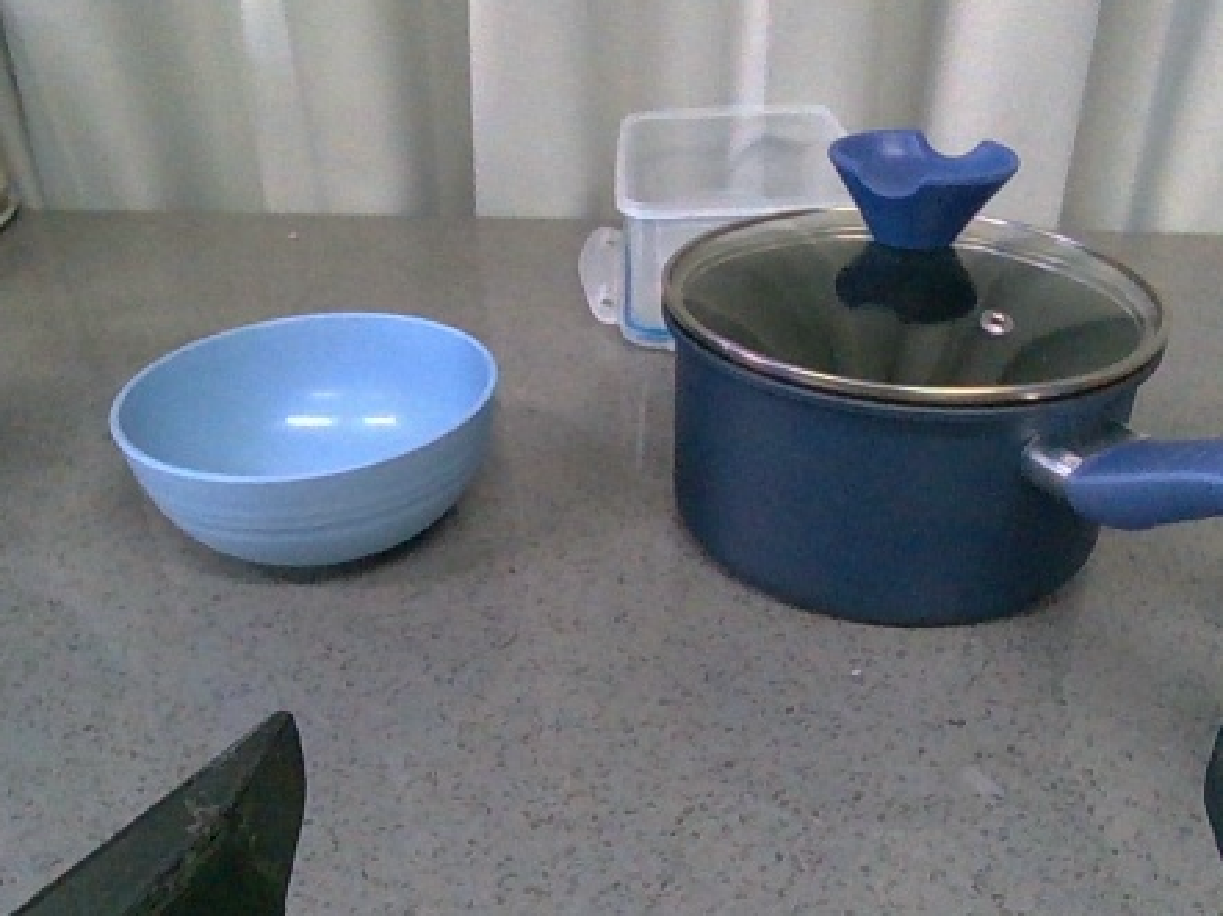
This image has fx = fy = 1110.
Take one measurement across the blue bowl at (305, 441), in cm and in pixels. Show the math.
Physical span: about 12.5 cm
Edges: (117, 440), (488, 440)
Apparent span = 488 - 117 = 371 px
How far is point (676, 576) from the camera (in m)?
0.393
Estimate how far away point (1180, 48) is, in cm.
69.7
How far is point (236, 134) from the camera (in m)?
0.749
